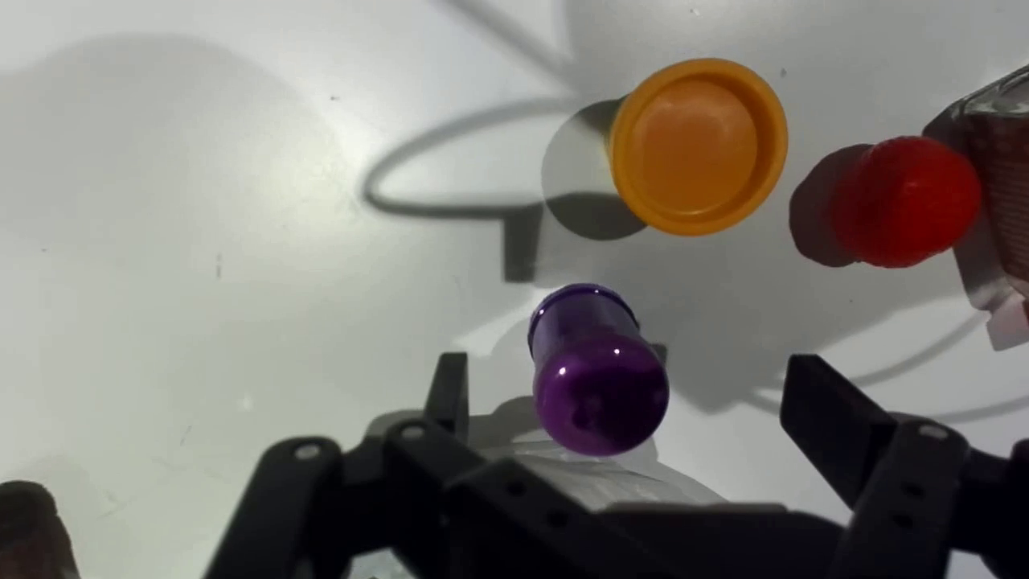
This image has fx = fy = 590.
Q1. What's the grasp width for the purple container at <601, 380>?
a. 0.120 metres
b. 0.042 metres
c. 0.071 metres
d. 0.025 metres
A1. b.

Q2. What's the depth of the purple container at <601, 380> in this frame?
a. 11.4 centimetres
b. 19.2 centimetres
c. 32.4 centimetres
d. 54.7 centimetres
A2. b.

